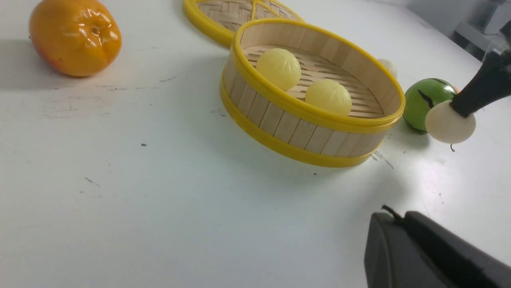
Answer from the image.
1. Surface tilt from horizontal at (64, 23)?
Roughly 46 degrees.
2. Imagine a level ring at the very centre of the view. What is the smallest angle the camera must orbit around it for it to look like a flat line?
Roughly 37 degrees.
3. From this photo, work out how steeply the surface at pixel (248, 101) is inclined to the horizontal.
Roughly 84 degrees.
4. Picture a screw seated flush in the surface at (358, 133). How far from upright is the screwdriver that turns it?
Roughly 89 degrees.
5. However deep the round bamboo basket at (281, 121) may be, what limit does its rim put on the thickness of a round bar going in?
Roughly 0.208 m.
